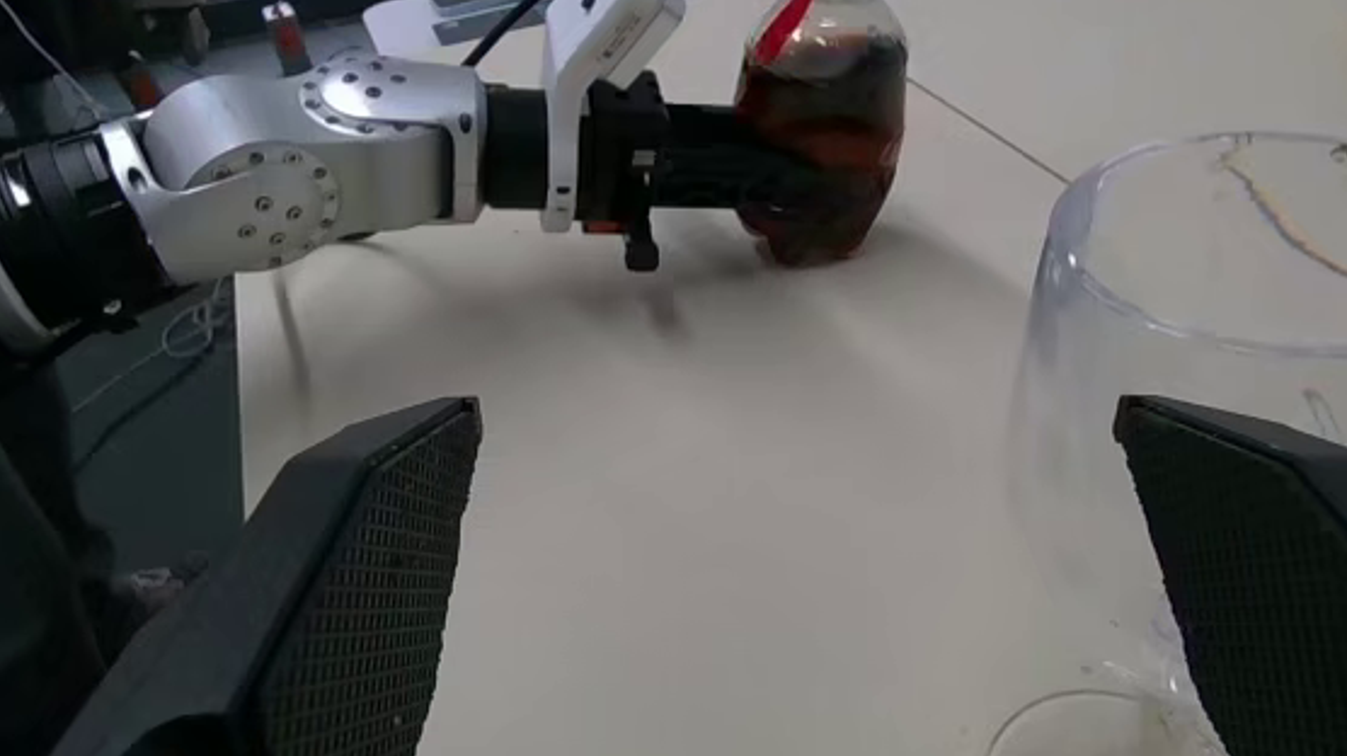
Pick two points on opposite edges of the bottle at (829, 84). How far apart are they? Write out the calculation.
Actual size ≈ 7.0 cm
Opposite edges: (743, 80), (905, 89)
Apparent size = sqrt((905 - 743)^2 + (89 - 80)^2) = 162 px
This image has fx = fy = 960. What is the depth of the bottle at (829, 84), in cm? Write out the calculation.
Depth = focal length * actual size / apparent size = 960 * 7.0 / 162 = 41.5 cm
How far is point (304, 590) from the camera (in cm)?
6.3
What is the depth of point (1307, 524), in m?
0.072
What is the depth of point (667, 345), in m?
0.412
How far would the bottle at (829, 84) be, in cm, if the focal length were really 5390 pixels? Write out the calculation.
Depth = focal length * actual size / apparent size = 5390 * 7.0 / 162 = 232.9 cm
